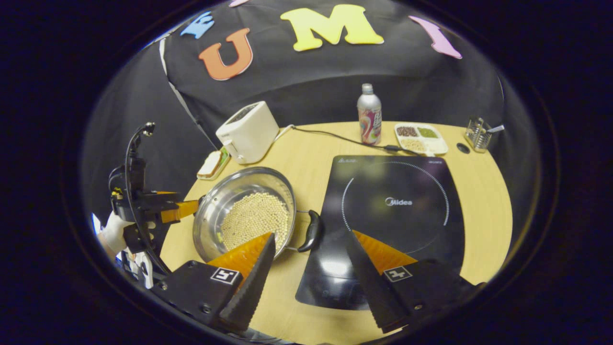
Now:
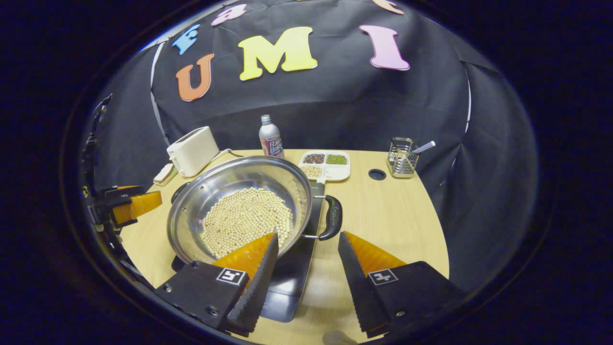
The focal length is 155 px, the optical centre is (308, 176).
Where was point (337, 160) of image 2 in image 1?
[428, 134]
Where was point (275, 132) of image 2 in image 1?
[378, 102]
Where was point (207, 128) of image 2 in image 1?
[263, 103]
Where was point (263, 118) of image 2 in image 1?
[364, 87]
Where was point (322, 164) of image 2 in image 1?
[418, 137]
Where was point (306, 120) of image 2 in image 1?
[382, 92]
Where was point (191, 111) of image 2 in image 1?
[229, 91]
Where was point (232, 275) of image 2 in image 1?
on the gripper
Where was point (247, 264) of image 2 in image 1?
on the gripper
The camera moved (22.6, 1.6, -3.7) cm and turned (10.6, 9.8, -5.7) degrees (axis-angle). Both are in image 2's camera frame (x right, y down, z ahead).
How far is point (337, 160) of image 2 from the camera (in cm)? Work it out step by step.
Same point in image 1: (428, 134)
Lens distortion: too large to triangulate
Estimated depth ~ 47.8 cm
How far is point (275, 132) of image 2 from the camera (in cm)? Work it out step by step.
Same point in image 1: (378, 102)
Lens distortion: too large to triangulate
Estimated depth ~ 42.0 cm
